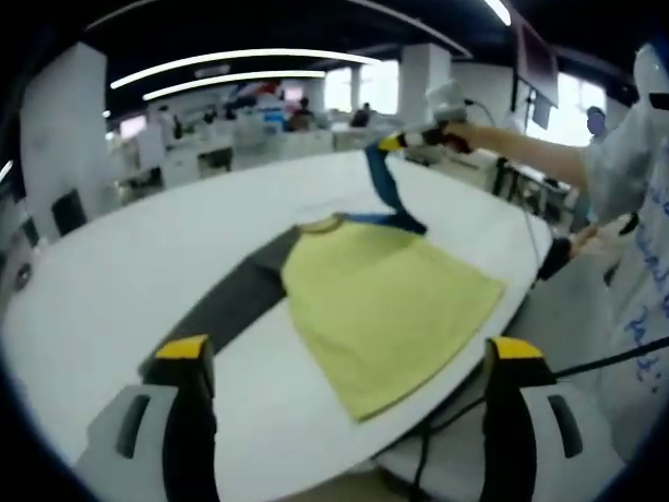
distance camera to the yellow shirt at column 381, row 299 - 36.9 cm.
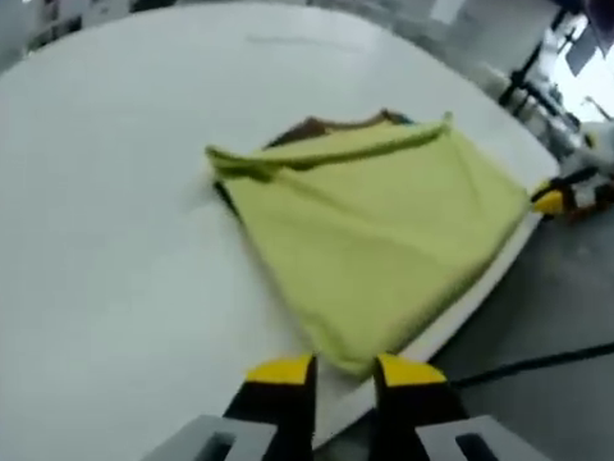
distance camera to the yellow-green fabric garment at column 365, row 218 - 20.9 cm.
